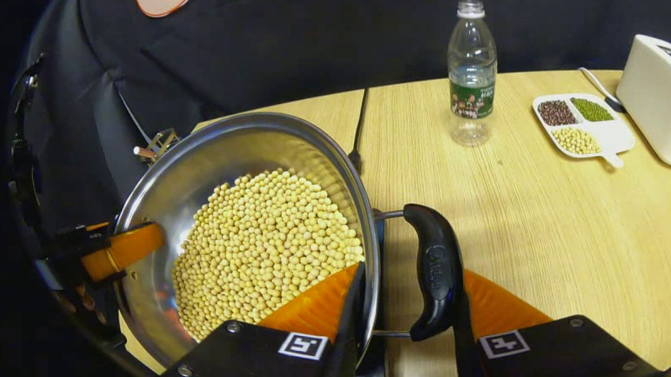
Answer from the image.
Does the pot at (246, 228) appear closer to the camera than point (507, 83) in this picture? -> Yes
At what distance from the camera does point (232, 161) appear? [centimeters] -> The depth is 25.9 centimeters.
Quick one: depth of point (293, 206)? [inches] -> It's about 9.0 inches away.
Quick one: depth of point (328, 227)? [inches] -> 8.0 inches, roughly.
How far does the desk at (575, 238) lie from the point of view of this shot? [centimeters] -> 19.7 centimeters or so.
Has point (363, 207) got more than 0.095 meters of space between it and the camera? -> Yes
